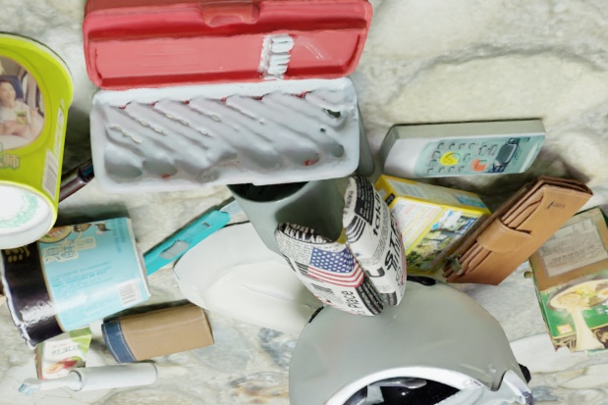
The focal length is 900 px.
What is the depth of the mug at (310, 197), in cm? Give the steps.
Edges: (247, 218), (374, 160)
Physical span: about 11.6 cm
Apparent span = sqrt((374 - 247)^2 + (218 - 160)^2) = 140 px
Depth = focal length * physical span / apparent span = 900 * 11.6 / 140 = 74.6 cm
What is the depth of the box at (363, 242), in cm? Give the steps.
Edges: (276, 227), (402, 298)
Physical span: about 11.8 cm
Apparent span = sqrt((402 - 276)^2 + (298 - 227)^2) = 145 px
Depth = focal length * physical span / apparent span = 900 * 11.8 / 145 = 73.2 cm
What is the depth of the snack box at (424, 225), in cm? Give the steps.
Edges: (374, 182), (489, 214)
Physical span: about 10.9 cm
Apparent span = sqrt((489 - 374)^2 + (214 - 182)^2) = 119 px
Depth = focal length * physical span / apparent span = 900 * 10.9 / 119 = 82.4 cm
